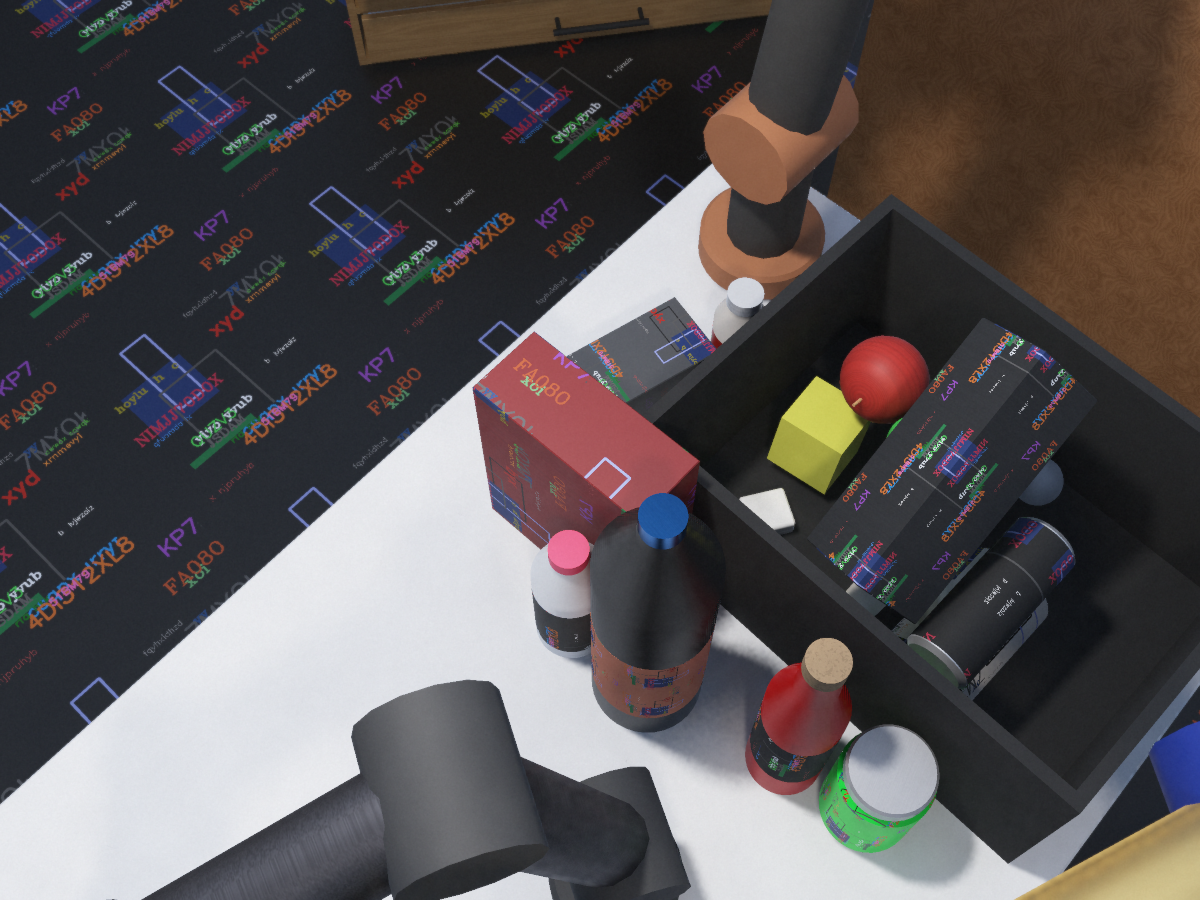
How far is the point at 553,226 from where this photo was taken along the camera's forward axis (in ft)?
6.86

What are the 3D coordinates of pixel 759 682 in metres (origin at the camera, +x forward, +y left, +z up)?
(1.072, -0.127, -0.186)

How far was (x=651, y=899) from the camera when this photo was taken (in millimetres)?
873

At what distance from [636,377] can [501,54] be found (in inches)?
51.48

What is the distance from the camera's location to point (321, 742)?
104.9 cm

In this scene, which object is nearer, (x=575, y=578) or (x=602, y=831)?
(x=602, y=831)

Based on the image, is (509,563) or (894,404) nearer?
(894,404)

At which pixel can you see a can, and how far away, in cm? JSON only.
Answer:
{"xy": [993, 600], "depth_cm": 95.7}

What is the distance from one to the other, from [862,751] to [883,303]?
0.42m

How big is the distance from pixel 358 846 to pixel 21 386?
155.6 centimetres

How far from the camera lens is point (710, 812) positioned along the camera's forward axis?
102.4cm

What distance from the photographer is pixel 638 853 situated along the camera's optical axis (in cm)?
84.3

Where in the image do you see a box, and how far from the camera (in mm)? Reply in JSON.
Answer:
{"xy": [951, 469], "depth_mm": 903}

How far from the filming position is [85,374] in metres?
1.97

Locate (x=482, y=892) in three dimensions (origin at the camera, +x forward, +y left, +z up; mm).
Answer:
(997, 87, -329)

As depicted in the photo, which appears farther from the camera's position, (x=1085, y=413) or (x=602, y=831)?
(x=1085, y=413)

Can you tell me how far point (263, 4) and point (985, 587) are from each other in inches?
71.38

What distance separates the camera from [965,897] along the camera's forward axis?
996 mm

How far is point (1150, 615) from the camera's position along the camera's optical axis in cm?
109.5
